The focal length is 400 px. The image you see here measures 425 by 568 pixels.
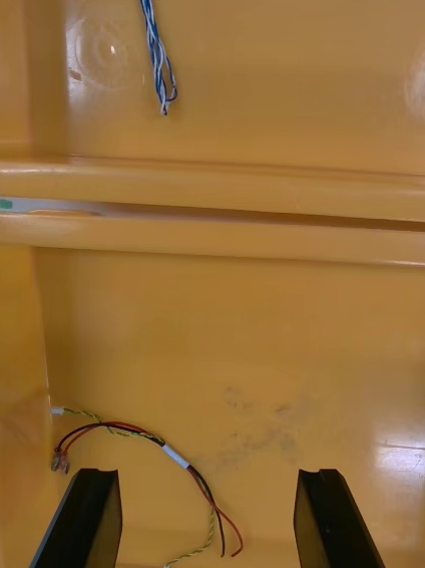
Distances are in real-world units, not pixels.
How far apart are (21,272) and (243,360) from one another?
0.15 metres

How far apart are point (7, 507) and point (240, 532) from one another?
0.547 ft

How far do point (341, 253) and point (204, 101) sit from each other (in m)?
0.11

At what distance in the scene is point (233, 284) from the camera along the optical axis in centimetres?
24.3

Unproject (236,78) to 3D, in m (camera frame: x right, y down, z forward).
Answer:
(0.012, -0.108, 0.209)

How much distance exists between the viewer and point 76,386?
0.27 m

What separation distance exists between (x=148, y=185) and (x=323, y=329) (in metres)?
0.14

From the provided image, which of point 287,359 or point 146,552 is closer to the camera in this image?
point 287,359

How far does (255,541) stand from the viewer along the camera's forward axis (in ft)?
0.98

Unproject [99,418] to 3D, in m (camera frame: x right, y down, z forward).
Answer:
(-0.079, 0.094, 0.274)

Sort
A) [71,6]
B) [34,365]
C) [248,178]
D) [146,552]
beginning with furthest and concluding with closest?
[146,552]
[34,365]
[71,6]
[248,178]

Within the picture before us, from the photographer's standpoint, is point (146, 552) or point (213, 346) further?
point (146, 552)

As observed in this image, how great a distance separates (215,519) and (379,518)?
0.398ft

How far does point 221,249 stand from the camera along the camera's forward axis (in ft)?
0.56

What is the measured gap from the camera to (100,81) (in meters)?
0.21

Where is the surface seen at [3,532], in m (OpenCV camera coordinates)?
(-0.124, 0.147, 0.229)

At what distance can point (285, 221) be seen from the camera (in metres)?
0.17

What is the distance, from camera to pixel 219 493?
0.29 m

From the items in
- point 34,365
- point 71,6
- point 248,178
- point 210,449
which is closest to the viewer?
point 248,178

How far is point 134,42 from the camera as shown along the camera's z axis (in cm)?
20.7

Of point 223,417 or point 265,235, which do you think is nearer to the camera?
point 265,235

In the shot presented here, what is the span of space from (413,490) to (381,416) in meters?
0.07

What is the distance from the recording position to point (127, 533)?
11.90 inches
